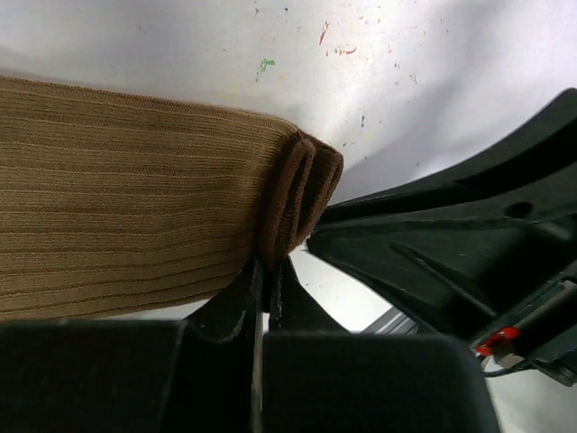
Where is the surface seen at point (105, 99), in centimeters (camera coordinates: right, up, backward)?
(-5.0, 3.3, -9.7)

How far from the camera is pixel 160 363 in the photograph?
0.032 meters

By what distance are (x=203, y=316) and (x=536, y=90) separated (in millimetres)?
379

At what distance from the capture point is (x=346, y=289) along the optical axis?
0.797 feet

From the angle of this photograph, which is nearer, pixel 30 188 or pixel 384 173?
pixel 30 188

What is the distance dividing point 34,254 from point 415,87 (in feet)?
0.641

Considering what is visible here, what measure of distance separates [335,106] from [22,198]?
0.415ft

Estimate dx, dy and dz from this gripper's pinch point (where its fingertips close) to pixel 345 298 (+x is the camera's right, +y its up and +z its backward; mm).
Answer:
(47, -38, -99)

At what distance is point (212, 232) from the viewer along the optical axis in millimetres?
131

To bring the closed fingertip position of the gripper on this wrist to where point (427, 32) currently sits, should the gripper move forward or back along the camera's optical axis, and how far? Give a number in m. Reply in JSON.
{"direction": "forward", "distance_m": 0.037}

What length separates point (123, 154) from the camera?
10.2cm

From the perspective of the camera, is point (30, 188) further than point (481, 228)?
No

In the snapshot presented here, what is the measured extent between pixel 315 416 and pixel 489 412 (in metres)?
0.015

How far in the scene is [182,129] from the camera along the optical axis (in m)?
0.110

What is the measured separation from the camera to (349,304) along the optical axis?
255 mm

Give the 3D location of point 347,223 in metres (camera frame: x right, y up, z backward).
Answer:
(0.025, -0.002, -0.147)

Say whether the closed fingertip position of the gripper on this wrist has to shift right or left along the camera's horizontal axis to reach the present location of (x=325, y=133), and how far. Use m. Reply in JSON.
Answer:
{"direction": "right", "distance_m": 0.024}

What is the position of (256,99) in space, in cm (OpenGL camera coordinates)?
(-1.2, 4.6, -13.5)

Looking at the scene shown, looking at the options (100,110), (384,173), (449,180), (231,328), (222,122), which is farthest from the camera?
(384,173)

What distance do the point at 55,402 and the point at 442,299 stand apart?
0.151 m

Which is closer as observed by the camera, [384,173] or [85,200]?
[85,200]

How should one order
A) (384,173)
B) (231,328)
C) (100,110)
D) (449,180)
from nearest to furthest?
1. (231,328)
2. (100,110)
3. (449,180)
4. (384,173)

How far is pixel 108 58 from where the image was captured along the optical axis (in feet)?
0.322

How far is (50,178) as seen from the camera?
0.093 meters

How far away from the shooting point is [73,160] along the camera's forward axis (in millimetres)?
94

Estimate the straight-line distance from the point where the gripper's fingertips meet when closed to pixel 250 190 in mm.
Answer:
34
